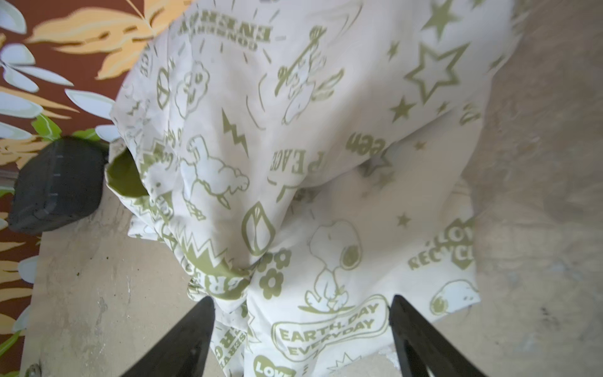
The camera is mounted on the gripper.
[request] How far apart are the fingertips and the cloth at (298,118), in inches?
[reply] About 3.4 inches straight-line.
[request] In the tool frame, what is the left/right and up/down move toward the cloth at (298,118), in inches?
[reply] Move the gripper 0.1 inches to the left and 2.7 inches up.
